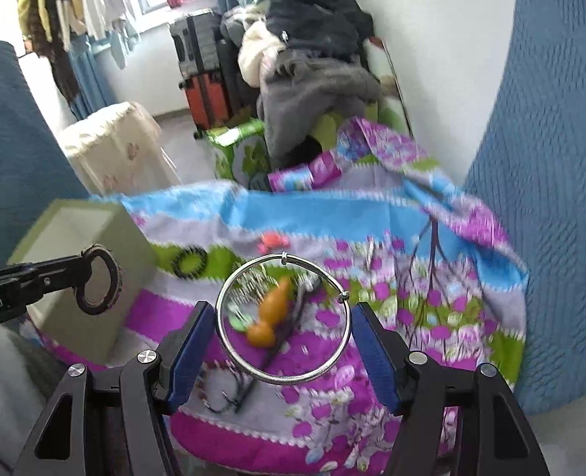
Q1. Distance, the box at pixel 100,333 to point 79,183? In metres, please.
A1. Best guess: 0.386m.

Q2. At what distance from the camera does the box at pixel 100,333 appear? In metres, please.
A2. Looks like 0.226m.

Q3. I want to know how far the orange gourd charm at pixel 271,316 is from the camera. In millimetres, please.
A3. Roughly 252mm from the viewpoint.

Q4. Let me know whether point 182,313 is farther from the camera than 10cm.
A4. Yes.

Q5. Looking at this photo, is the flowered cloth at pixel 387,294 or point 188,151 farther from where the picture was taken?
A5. That's point 188,151.

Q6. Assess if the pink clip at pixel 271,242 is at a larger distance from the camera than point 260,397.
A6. Yes.

